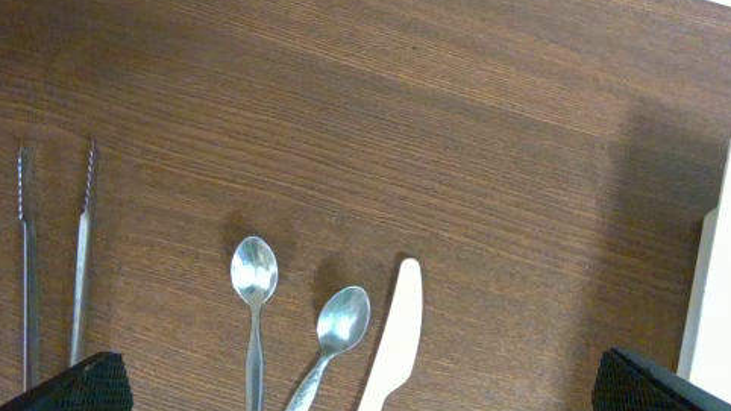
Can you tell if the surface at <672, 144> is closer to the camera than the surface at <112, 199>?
no
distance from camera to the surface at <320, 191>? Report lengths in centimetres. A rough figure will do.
~32cm
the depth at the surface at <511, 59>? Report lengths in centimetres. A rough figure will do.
~36cm
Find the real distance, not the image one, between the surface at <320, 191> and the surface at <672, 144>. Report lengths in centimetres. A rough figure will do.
~26cm
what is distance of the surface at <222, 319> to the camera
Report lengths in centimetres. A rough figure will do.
~29cm
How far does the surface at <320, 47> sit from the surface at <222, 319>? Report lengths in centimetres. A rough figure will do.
~20cm
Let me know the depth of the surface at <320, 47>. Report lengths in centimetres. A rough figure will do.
~35cm
